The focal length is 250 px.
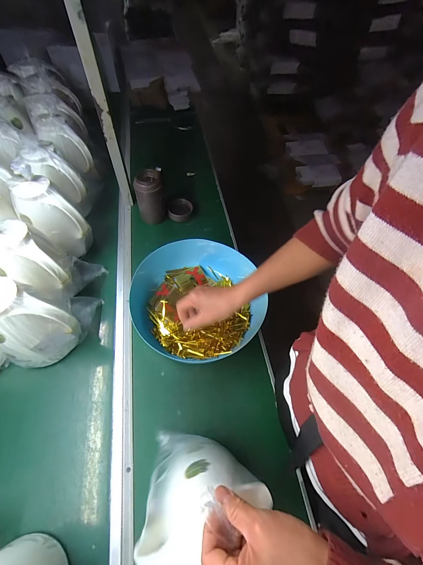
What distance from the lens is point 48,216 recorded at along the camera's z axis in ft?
2.154

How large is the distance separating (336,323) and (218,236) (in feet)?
2.258

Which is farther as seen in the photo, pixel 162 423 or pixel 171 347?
pixel 171 347

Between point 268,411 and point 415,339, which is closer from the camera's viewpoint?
point 415,339

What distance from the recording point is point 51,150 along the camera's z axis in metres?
0.726

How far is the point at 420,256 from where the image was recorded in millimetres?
178

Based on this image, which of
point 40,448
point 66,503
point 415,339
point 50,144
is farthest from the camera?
point 50,144

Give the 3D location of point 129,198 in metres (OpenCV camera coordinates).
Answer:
(-0.300, -0.306, 0.907)

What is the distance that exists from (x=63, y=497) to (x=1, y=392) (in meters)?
0.279

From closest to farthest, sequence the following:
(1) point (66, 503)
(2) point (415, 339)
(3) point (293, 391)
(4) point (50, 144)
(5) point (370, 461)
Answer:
(2) point (415, 339), (5) point (370, 461), (3) point (293, 391), (1) point (66, 503), (4) point (50, 144)

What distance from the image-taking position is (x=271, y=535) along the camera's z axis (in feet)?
0.777

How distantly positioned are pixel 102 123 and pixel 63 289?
1.544ft

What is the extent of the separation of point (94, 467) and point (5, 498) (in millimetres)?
174

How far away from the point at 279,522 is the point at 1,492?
1.893 ft

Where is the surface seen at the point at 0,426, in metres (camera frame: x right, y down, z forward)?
(-0.475, 0.323, 0.561)

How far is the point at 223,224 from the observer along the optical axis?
914 mm

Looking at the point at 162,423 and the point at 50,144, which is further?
the point at 50,144

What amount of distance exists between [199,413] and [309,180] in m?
2.094

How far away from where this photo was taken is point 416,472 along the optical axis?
0.182m

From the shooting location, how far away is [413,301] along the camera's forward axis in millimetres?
180

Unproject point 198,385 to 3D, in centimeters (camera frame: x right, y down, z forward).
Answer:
(-3.2, 25.2, 61.2)

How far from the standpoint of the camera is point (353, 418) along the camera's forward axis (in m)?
0.234

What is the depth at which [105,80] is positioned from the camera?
1511 mm
